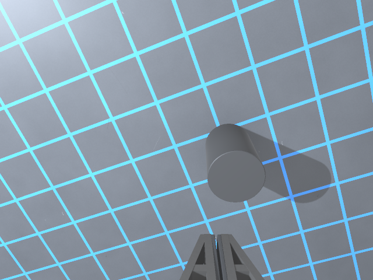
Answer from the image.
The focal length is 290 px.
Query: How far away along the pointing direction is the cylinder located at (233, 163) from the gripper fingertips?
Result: 0.071m
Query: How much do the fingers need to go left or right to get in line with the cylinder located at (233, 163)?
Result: right by 0.017m
